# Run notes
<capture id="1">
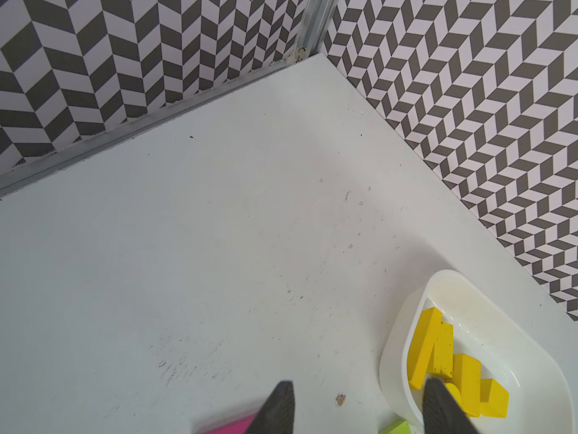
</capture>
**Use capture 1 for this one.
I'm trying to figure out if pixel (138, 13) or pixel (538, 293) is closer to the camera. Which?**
pixel (138, 13)

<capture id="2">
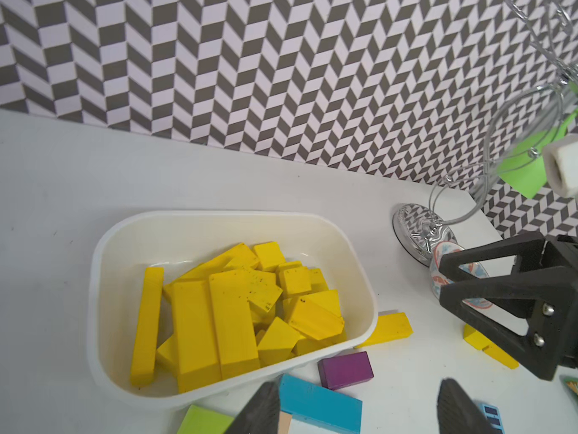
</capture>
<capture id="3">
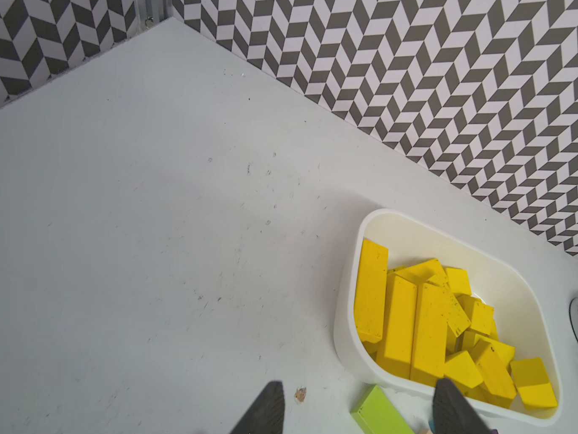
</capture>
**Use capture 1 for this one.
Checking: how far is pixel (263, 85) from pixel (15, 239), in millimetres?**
314 mm

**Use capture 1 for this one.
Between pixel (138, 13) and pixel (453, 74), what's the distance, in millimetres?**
389 mm

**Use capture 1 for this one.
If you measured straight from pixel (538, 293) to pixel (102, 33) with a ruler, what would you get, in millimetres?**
708 mm

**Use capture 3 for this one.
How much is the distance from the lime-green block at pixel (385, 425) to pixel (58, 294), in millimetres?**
274 mm

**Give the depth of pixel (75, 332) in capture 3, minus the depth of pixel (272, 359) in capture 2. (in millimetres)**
-43 mm

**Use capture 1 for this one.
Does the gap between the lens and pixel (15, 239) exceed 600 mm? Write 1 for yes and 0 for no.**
0

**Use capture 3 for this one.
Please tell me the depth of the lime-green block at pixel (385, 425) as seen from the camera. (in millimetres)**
233 mm

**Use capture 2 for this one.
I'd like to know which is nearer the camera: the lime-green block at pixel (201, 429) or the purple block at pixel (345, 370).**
the lime-green block

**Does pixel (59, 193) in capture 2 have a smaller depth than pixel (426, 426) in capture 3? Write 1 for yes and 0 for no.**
0

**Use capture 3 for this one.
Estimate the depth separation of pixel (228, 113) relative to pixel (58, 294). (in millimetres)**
142 mm

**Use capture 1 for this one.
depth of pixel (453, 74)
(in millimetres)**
385 mm

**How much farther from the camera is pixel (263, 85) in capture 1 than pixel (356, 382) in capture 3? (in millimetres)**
178 mm

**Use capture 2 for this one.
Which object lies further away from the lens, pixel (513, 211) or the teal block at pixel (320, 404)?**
pixel (513, 211)

